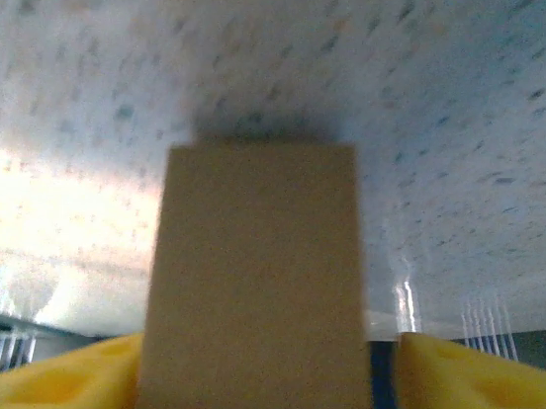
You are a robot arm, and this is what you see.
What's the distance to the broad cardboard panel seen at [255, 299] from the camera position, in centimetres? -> 7.1 cm, roughly.
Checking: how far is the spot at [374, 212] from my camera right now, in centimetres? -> I'd estimate 13.6 cm.
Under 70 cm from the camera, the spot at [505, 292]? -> Yes
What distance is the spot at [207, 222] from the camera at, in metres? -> Around 0.076 m.
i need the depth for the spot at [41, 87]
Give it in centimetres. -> Maybe 7.6 cm.
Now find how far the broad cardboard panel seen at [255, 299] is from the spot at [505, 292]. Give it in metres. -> Around 0.277 m.
